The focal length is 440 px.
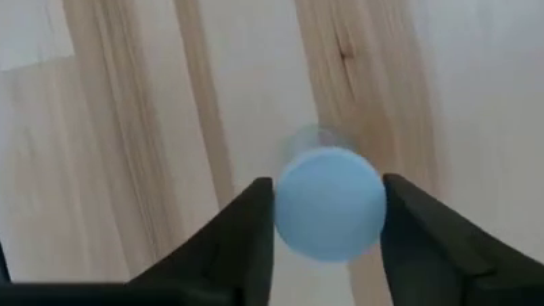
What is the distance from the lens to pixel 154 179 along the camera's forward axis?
0.564 ft

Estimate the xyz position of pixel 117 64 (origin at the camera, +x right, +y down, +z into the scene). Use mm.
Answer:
(-59, -34, 164)

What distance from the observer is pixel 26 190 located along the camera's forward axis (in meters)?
0.182

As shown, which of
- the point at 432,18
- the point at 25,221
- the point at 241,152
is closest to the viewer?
the point at 432,18

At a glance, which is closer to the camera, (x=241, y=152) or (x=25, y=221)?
(x=241, y=152)

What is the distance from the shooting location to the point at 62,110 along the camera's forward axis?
172 millimetres

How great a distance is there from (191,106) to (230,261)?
0.103 meters

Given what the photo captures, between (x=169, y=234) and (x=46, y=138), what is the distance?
63 millimetres

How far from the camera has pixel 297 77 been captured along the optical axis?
154 mm

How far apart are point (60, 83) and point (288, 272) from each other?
0.115 m

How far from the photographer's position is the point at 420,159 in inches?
6.03

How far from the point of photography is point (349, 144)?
0.512ft

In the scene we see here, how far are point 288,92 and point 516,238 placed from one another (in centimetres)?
9.5

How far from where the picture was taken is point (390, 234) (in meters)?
0.093

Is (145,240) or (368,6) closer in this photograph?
(368,6)

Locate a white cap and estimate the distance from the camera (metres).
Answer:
[329, 205], 0.096 metres

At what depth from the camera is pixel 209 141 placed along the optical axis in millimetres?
165

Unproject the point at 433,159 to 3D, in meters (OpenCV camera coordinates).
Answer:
(0.057, 0.002, 0.152)
